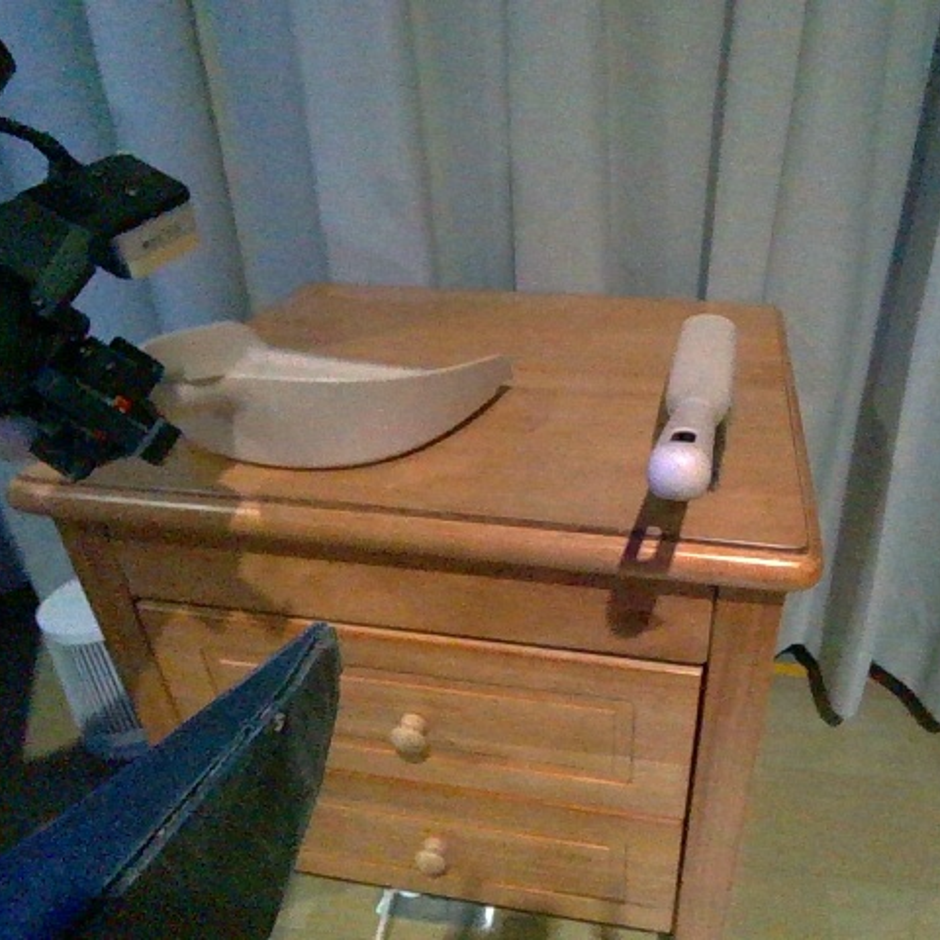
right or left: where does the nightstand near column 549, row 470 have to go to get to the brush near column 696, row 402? right
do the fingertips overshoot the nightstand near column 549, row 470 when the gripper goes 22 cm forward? no
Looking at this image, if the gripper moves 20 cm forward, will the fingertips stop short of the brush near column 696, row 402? yes
